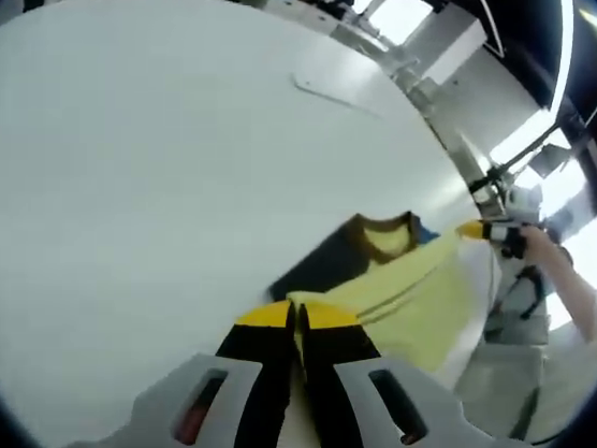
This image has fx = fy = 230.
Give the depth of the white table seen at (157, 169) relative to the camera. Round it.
Approximately 7 in
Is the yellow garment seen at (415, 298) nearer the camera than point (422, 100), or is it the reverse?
The yellow garment seen at (415, 298)
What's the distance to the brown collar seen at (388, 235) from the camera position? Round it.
Approximately 11 in
